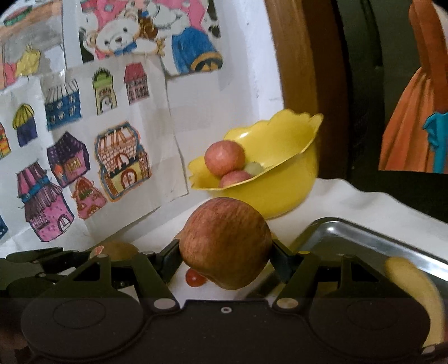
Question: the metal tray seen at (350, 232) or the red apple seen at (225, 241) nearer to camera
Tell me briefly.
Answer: I'd say the red apple.

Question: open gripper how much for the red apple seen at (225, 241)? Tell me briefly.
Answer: Approximately 5.3 centimetres.

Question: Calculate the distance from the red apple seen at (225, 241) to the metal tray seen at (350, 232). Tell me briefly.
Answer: Estimated: 21.8 centimetres.

